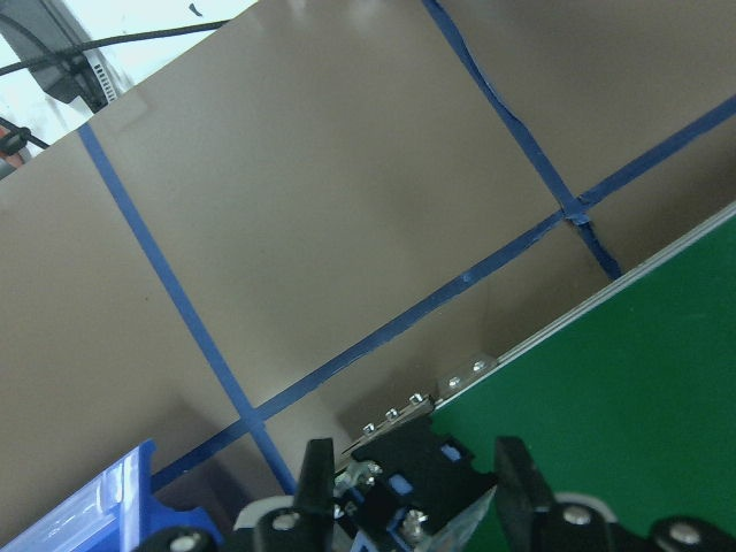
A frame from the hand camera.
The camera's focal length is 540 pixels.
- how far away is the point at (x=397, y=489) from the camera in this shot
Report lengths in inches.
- roughly 5.5 inches
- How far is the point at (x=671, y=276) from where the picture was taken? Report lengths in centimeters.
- roughly 25.5 centimeters
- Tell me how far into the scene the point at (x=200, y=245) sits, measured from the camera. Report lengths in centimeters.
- roughly 35.7 centimeters
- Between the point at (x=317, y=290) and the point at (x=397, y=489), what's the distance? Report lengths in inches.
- roughly 8.5 inches
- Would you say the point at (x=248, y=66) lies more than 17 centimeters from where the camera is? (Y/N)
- Y
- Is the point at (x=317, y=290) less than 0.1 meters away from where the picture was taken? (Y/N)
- N
